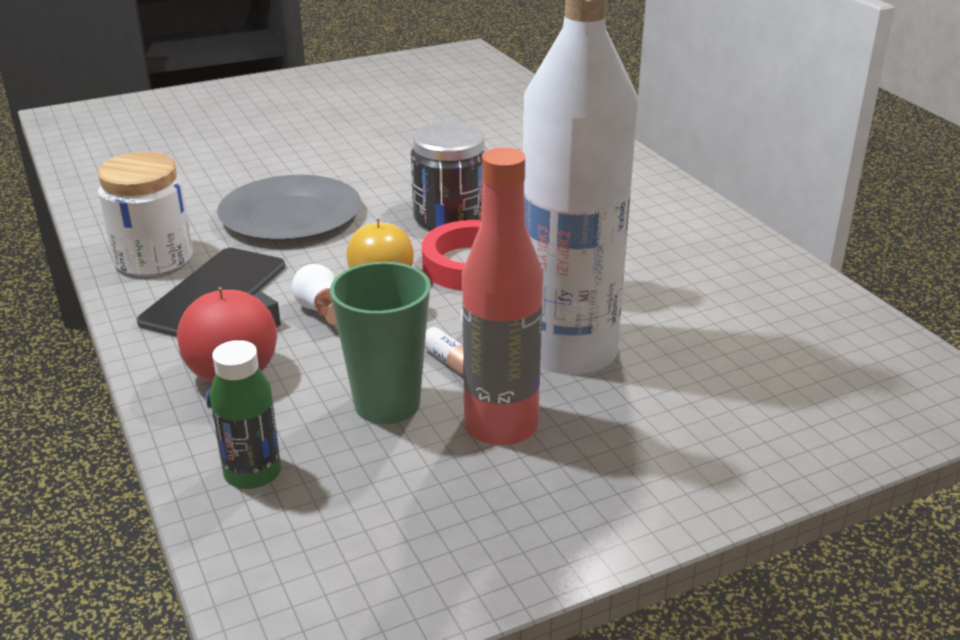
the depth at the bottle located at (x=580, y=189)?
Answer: approximately 82.9 cm
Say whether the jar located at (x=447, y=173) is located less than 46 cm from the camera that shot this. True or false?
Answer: false
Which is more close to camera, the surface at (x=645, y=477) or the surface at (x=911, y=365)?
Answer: the surface at (x=645, y=477)
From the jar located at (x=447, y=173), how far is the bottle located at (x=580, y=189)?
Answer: approximately 29.3 cm
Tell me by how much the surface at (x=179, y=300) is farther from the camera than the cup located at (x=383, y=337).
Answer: approximately 20.1 cm
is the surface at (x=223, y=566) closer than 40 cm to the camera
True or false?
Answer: false
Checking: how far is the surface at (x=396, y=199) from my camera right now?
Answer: approximately 120.8 cm
